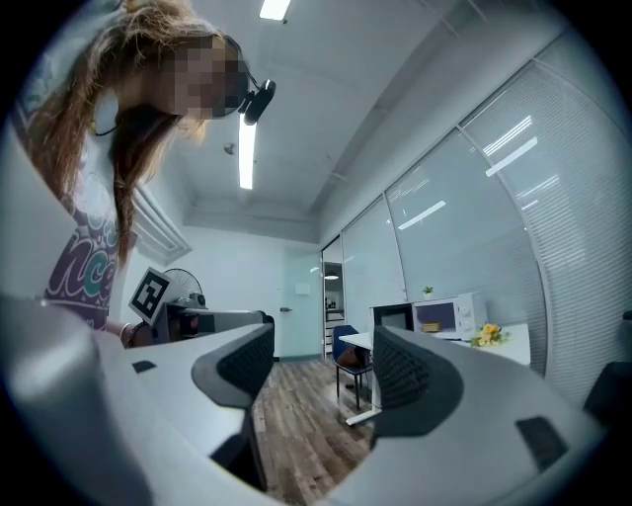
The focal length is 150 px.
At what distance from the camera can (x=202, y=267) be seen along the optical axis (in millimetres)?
2410

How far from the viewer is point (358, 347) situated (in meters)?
1.395

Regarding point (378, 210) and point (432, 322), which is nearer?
point (432, 322)

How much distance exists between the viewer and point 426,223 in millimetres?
1137

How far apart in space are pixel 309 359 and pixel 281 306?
1.147 meters

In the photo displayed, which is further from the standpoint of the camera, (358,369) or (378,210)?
(378,210)

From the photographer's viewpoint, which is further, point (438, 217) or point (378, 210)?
point (378, 210)

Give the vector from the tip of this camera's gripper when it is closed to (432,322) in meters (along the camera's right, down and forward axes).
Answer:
(0.729, 0.389, 0.661)

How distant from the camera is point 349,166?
252.5 cm

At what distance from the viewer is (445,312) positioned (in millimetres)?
792

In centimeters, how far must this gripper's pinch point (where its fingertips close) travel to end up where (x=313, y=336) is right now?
300.1

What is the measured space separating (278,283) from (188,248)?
191.9cm

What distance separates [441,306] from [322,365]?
7.512 feet

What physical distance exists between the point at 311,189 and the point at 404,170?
76.79 inches

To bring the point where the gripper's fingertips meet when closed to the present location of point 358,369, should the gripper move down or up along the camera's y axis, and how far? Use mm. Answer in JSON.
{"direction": "down", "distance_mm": 1067}

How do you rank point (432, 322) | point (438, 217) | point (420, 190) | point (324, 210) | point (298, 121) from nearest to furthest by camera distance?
point (432, 322) → point (438, 217) → point (420, 190) → point (298, 121) → point (324, 210)

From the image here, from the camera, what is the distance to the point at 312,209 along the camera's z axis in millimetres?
3600

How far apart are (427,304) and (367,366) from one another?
3.066 feet

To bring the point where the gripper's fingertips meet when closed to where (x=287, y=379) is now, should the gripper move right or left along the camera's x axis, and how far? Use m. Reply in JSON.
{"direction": "left", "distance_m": 0.421}

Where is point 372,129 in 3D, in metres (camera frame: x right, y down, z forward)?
(0.834, -1.905, 1.845)

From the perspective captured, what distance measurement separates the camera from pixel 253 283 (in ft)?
8.688

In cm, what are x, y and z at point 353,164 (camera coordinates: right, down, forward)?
(61.3, -158.7, 240.6)

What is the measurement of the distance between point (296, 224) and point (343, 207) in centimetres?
125.5

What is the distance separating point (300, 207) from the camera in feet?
11.446

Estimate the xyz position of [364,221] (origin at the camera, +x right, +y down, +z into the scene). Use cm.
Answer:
(64.0, -43.6, 199.6)

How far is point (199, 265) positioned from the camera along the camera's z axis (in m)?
2.399

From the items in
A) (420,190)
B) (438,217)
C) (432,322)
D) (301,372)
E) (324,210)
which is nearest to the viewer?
(432,322)
